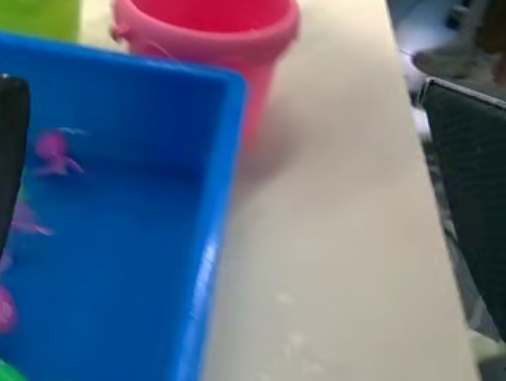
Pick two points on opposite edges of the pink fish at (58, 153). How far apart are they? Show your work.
Physical span ~ 2.6 cm
Endpoints: (57, 129), (59, 174)
Apparent span = sqrt((59 - 57)**2 + (174 - 129)**2) = 45 px
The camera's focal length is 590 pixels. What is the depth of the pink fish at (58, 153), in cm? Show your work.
Depth = focal length * physical span / apparent span = 590 * 2.6 / 45 = 34.1 cm
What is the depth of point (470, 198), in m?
0.08
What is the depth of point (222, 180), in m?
0.24
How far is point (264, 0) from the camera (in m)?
0.38
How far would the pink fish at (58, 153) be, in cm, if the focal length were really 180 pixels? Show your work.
Depth = focal length * physical span / apparent span = 180 * 2.6 / 45 = 10.4 cm
